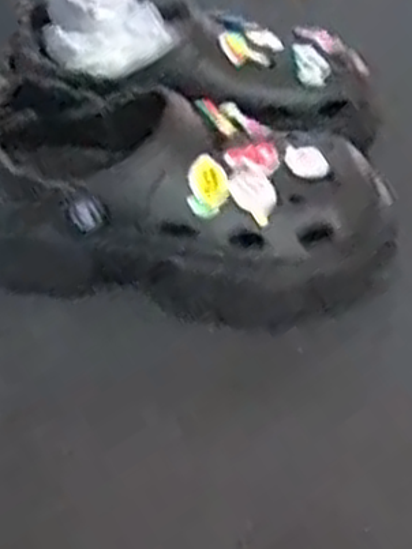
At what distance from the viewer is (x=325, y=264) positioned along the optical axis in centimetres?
56.1

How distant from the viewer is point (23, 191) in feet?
1.792

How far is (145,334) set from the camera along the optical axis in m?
0.574

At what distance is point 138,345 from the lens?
0.578 meters

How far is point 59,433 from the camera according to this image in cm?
58.1

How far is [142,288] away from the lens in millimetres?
564

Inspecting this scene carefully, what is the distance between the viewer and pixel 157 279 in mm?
558

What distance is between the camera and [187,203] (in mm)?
531

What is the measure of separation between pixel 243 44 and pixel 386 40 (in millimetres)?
218

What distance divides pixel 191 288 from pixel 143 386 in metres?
0.066

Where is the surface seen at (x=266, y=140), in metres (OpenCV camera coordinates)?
(0.033, -0.075, 0.564)

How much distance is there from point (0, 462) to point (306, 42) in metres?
0.324

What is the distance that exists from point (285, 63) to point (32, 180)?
19.1 cm

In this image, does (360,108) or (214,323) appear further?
(360,108)

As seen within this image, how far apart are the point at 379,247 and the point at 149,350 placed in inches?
5.64

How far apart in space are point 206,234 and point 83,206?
0.069 m

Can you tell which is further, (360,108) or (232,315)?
(360,108)

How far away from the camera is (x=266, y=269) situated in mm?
557

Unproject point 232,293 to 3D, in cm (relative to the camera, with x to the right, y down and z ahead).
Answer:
(1.5, 1.1, 56.1)

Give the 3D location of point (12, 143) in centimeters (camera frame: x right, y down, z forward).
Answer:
(-11.0, -7.4, 55.8)
